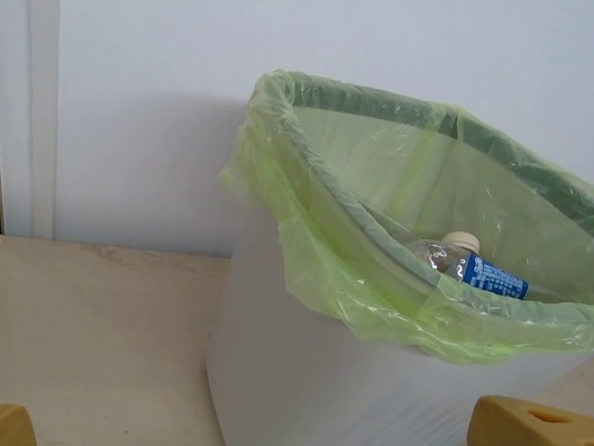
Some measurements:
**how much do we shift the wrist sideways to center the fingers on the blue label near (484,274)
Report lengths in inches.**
right by 6.4 inches

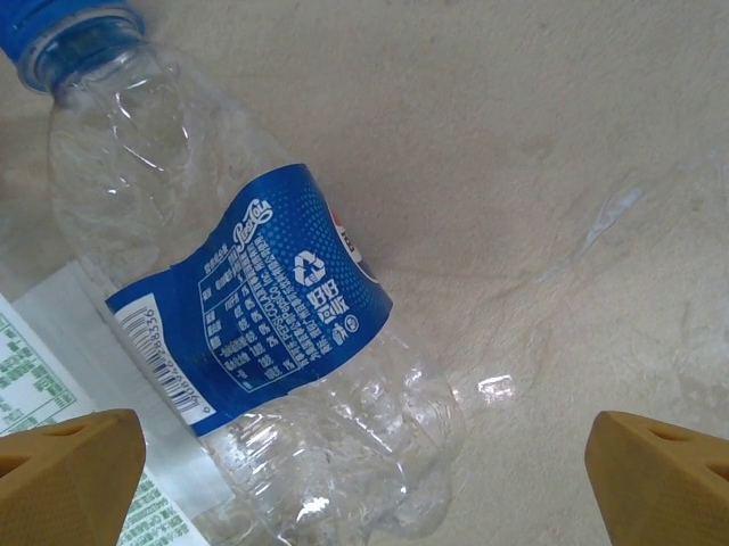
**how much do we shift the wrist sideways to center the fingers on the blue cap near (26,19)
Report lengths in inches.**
left by 2.9 inches

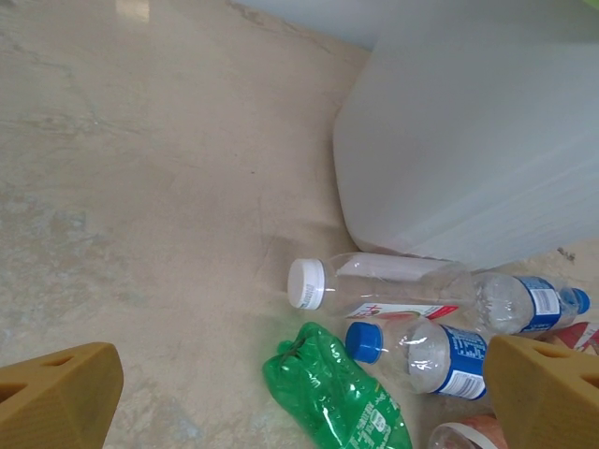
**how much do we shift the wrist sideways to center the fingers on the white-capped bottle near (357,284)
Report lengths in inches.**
right by 1.8 inches

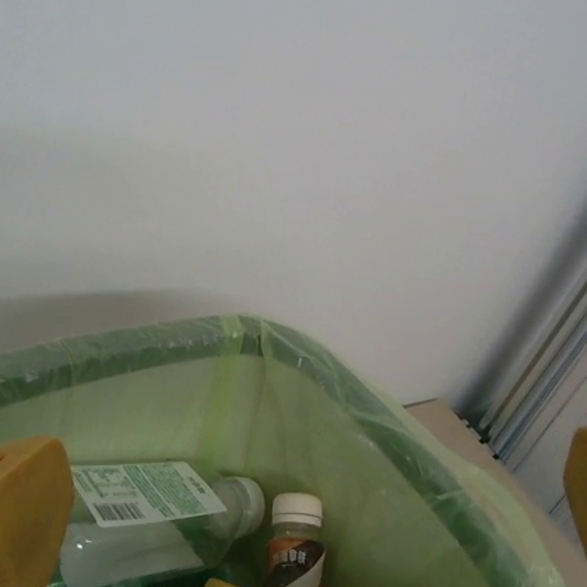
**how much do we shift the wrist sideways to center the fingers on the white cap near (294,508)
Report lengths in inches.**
left by 0.4 inches

